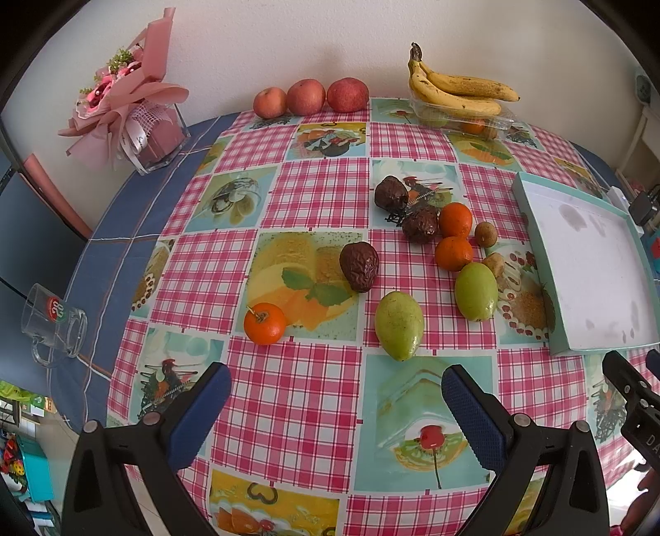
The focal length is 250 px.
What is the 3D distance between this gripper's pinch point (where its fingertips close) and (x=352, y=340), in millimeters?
77

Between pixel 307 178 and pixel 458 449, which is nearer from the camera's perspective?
pixel 458 449

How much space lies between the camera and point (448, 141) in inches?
12.28

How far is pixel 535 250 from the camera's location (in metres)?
0.209

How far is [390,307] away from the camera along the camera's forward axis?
181 millimetres

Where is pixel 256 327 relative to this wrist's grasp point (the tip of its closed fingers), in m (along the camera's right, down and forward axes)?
(-0.061, -0.005, 0.060)

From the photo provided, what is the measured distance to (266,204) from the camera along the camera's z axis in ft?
0.949

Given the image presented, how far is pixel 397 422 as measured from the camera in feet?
0.561

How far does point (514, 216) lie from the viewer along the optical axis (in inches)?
9.66

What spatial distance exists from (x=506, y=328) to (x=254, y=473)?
0.253 meters

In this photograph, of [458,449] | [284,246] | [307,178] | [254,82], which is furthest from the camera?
[254,82]

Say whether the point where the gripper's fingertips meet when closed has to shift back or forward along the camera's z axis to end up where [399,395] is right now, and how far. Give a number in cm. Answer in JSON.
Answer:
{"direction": "forward", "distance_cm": 5.0}

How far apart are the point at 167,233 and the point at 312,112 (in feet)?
1.078

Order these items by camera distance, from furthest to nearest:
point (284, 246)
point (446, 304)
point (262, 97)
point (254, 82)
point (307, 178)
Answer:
1. point (254, 82)
2. point (262, 97)
3. point (307, 178)
4. point (284, 246)
5. point (446, 304)

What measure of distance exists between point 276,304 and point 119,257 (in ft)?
0.996

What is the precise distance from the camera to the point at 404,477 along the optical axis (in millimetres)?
148

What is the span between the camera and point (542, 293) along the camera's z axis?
0.199 meters

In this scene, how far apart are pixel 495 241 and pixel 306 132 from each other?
32.1cm

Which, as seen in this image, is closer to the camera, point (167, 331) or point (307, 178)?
point (167, 331)

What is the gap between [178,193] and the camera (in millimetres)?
334

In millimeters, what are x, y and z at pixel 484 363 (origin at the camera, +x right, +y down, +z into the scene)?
(128, 63, 183)

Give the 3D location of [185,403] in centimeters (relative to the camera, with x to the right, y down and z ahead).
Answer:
(-5.2, 3.9, 7.0)

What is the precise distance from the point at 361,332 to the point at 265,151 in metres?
0.309

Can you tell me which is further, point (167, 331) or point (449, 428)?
point (167, 331)

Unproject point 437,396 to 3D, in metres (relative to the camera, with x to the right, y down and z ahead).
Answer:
(0.081, 0.084, 0.176)

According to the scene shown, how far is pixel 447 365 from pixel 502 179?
0.265m

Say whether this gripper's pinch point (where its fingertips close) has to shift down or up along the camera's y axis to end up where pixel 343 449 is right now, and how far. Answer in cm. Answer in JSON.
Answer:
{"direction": "down", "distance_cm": 8.6}
